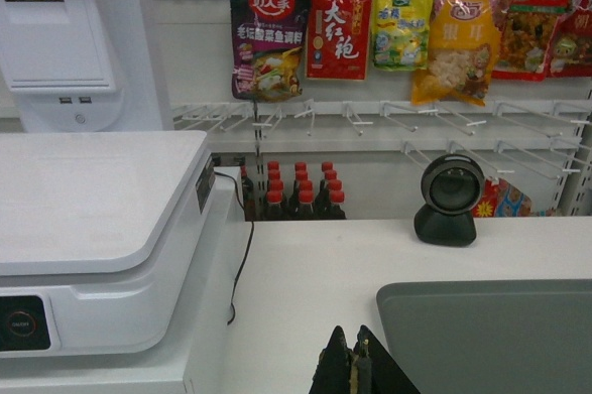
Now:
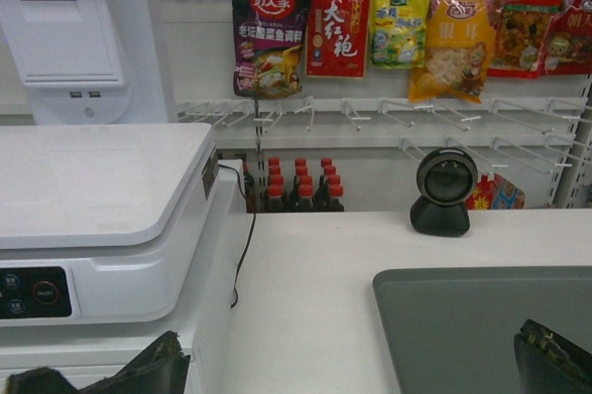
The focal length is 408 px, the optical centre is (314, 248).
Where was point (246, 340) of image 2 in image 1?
[243, 360]
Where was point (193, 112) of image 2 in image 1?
[190, 116]
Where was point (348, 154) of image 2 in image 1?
[349, 158]
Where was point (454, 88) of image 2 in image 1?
[458, 90]
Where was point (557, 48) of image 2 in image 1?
[563, 50]
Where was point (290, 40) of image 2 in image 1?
[290, 42]
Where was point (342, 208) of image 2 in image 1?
[343, 214]
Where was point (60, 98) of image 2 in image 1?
[48, 104]
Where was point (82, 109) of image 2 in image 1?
[72, 115]
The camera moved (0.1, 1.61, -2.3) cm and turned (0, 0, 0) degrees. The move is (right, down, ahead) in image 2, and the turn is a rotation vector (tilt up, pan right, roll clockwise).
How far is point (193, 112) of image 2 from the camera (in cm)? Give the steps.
In image 1: (190, 116)
Lens distortion: small
Corrected for the turn = (190, 116) rotated by (0, 0, 0) degrees = (190, 116)
Parallax in y = 116 - 112 = 4 px, too small to triangulate
Depth ≈ 102.0 cm
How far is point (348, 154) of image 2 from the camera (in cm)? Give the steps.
In image 1: (349, 158)
Lens distortion: small
Corrected for the turn = (349, 158) rotated by (0, 0, 0) degrees = (349, 158)
Parallax in y = 158 - 154 = 4 px, too small to triangulate
Depth ≈ 111.5 cm
